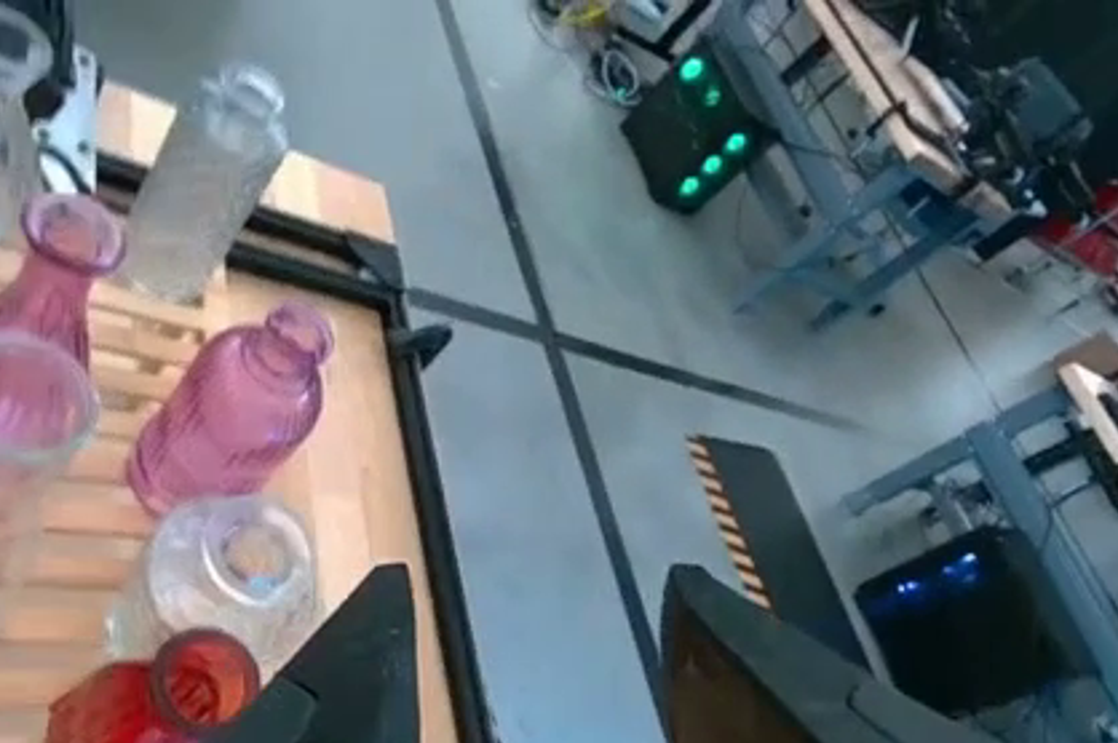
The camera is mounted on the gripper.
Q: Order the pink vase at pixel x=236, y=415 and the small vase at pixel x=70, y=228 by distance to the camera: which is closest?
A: It looks like the small vase is nearer.
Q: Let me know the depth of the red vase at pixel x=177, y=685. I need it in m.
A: 0.305 metres from the camera.
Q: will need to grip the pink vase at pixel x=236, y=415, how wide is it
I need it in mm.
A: I'd say 56 millimetres.
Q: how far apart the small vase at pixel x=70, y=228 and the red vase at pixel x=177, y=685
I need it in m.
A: Around 0.163 metres, point to point.
